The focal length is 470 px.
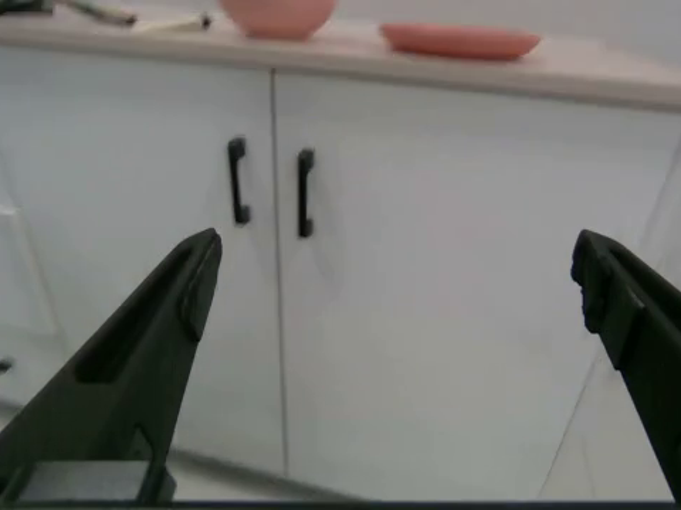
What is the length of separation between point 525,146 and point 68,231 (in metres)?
0.608

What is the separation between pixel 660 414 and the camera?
0.276 feet

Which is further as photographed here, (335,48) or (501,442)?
(501,442)

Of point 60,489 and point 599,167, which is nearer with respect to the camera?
point 60,489

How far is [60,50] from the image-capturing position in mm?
533

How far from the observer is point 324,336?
0.619m

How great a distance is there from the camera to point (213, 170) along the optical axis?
1.811 ft

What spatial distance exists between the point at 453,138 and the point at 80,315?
0.631 meters

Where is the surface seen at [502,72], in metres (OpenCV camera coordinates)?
(0.144, -0.162, 0.405)

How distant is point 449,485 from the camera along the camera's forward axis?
0.682 m

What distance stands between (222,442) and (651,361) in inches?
32.06

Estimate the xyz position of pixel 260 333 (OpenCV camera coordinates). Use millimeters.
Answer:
(-111, 110, 653)

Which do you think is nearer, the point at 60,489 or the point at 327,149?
the point at 60,489

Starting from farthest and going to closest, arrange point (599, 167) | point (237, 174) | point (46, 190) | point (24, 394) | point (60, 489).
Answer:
1. point (24, 394)
2. point (46, 190)
3. point (237, 174)
4. point (599, 167)
5. point (60, 489)

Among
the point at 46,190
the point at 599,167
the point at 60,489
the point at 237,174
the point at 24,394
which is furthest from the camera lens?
the point at 24,394

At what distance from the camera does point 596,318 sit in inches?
4.25

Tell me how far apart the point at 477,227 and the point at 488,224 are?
1.2 centimetres

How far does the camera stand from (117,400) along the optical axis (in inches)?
3.01

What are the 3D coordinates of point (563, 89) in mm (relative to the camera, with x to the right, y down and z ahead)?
(196, -145, 396)

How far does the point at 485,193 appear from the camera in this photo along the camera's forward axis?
18.34 inches

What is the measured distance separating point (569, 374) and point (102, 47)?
639 mm

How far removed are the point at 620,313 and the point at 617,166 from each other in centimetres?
38.7

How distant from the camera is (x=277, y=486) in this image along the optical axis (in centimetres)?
87.8
